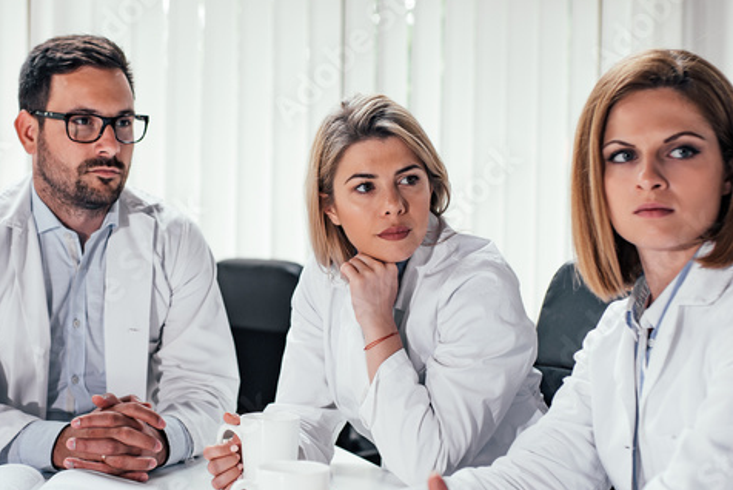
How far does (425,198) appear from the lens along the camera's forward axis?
2118mm

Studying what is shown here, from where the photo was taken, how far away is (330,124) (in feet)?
7.18

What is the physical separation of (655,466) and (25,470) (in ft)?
3.23

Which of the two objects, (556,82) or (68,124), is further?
(556,82)

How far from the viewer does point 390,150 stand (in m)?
2.08

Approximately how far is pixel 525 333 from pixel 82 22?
2.15m

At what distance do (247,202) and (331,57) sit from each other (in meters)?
0.60

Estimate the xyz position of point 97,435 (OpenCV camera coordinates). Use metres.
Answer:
(-0.46, 0.33, 1.81)

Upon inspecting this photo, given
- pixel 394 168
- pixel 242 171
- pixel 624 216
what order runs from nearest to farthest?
1. pixel 624 216
2. pixel 394 168
3. pixel 242 171

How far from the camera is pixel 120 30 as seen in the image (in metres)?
3.57

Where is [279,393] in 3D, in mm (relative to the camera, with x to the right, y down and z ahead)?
(-179, 305, 2189)

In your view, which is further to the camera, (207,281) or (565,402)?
(207,281)

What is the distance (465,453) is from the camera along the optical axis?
1923 mm

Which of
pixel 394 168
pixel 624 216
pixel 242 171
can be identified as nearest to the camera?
pixel 624 216

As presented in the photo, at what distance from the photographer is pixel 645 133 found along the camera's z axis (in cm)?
161

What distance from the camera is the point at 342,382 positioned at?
83.8 inches

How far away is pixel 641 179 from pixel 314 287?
841 mm

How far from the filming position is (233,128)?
3721 mm

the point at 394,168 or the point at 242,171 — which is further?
the point at 242,171

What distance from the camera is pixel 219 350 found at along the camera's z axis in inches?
90.5

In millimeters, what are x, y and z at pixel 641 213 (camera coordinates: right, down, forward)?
(395, -45, 1606)

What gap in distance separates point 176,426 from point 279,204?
1.92m

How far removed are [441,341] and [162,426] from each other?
0.54 metres
